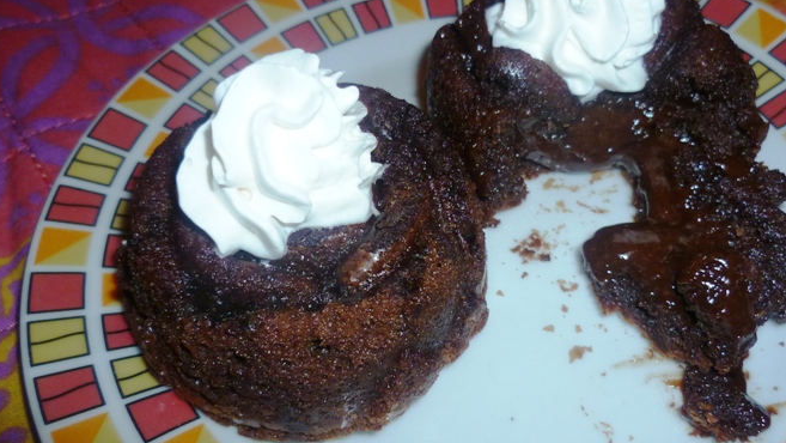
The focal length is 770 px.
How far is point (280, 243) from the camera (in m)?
0.156
